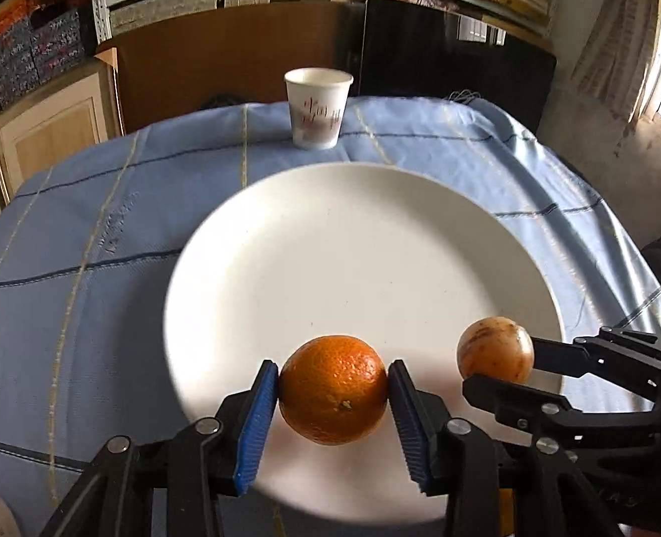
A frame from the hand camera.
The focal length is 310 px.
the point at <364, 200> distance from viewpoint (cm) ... 25
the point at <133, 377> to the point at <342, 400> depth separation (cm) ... 6
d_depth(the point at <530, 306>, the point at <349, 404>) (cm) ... 9
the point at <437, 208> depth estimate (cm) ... 25
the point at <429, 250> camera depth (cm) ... 24
